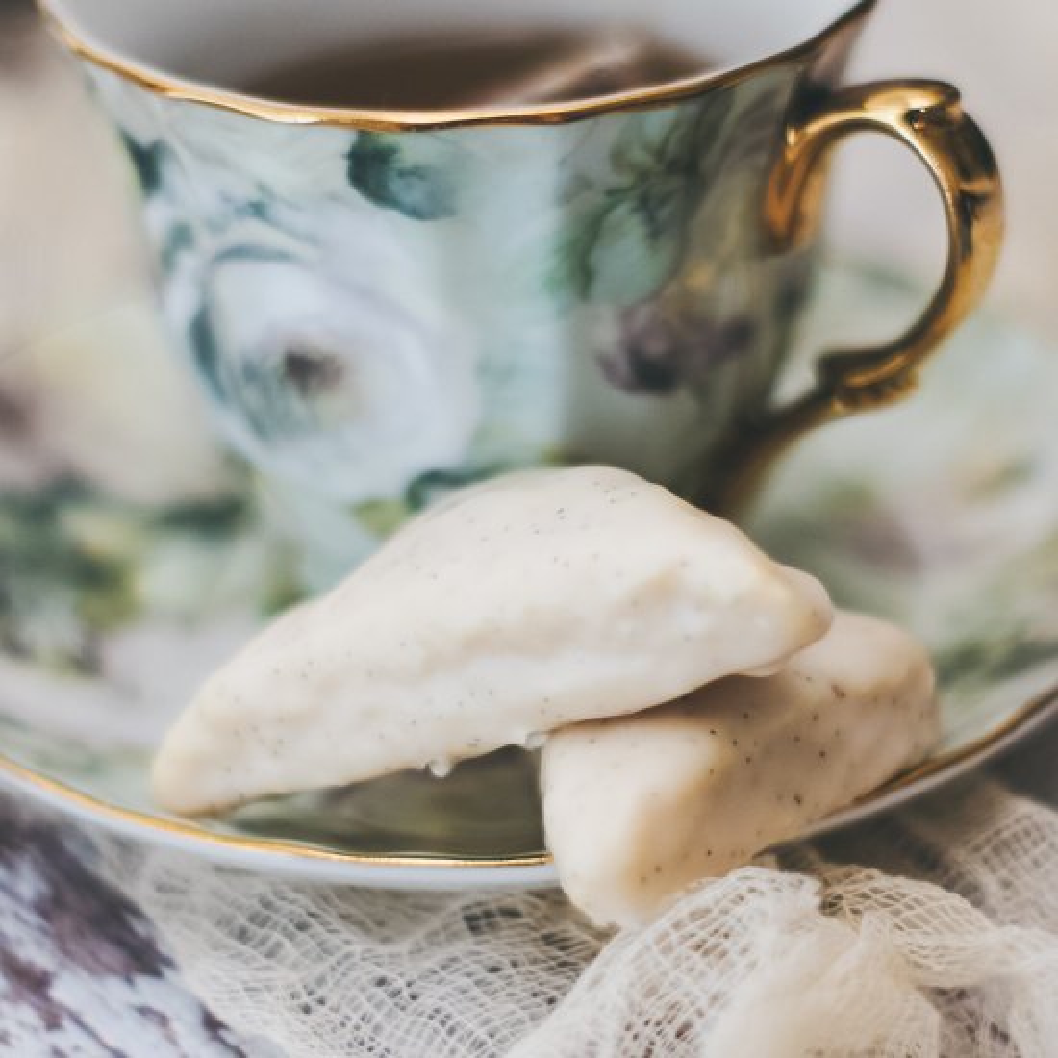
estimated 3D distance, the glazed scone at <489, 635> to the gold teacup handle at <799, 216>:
6 cm
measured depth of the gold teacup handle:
25 cm
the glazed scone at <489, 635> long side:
6 cm
